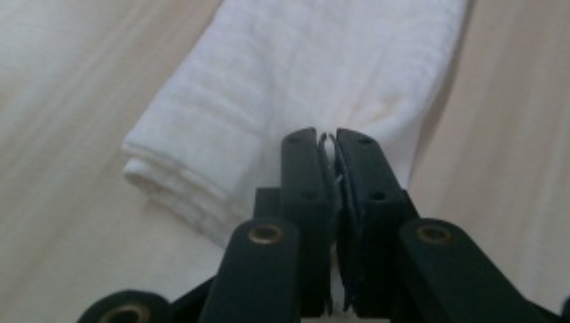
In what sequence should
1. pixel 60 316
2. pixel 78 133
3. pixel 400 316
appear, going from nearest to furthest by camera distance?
pixel 400 316 → pixel 60 316 → pixel 78 133

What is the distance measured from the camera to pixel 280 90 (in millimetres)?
117

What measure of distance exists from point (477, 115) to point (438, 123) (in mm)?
16

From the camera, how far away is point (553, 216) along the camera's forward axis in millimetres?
118

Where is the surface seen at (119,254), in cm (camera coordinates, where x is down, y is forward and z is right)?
(2.5, 11.6, -4.4)

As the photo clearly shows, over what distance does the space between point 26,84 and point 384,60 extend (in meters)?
0.12

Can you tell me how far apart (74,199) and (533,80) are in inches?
5.72

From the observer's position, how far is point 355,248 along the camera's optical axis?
0.263 feet

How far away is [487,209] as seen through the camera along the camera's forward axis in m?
0.12

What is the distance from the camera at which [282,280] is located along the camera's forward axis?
0.205ft

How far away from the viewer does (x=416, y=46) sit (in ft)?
0.42

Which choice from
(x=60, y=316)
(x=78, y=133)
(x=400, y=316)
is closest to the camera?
(x=400, y=316)

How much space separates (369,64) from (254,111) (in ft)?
0.14

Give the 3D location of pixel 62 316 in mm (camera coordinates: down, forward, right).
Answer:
(39, 109, -56)

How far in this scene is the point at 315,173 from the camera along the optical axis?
0.09 meters

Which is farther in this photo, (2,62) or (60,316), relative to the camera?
(2,62)

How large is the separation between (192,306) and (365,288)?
3.1 centimetres

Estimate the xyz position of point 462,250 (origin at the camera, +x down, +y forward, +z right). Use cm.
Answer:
(1.4, 6.8, 2.8)

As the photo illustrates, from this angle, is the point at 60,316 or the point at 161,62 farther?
the point at 161,62

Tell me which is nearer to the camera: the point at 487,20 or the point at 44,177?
the point at 44,177

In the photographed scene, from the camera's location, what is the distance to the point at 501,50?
0.465 feet

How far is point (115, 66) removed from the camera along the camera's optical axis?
0.463 ft

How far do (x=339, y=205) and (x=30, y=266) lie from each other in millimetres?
84
